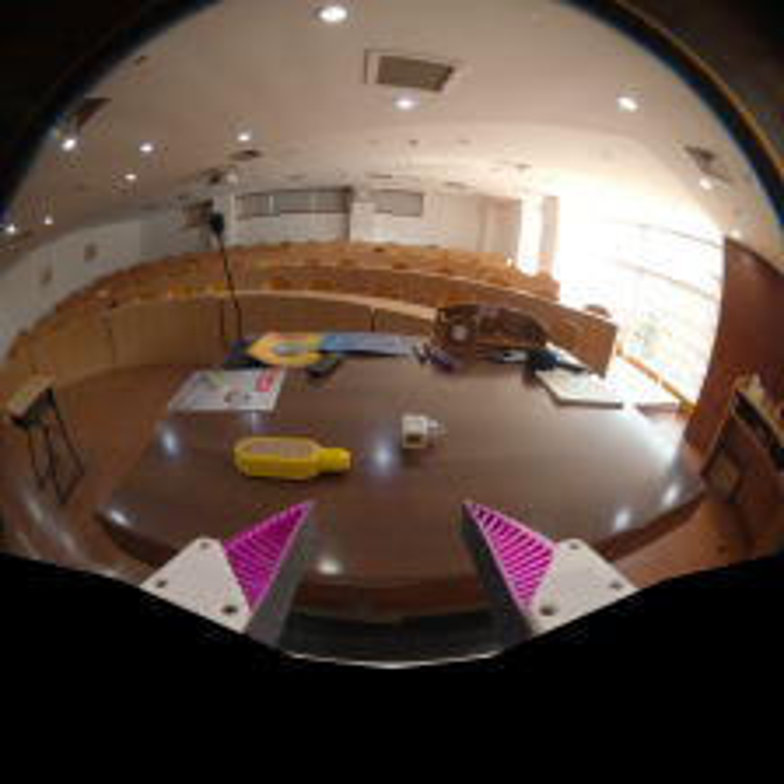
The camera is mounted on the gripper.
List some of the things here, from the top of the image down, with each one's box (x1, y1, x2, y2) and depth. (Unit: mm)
black gooseneck microphone: [210, 214, 259, 368], 778 mm
wooden chair: [371, 284, 402, 301], 2932 mm
wooden chair: [438, 290, 476, 308], 2894 mm
wooden chair: [550, 318, 581, 354], 2165 mm
black remote control: [304, 354, 343, 374], 793 mm
white notebook: [536, 371, 623, 410], 756 mm
yellow bottle: [234, 438, 350, 480], 413 mm

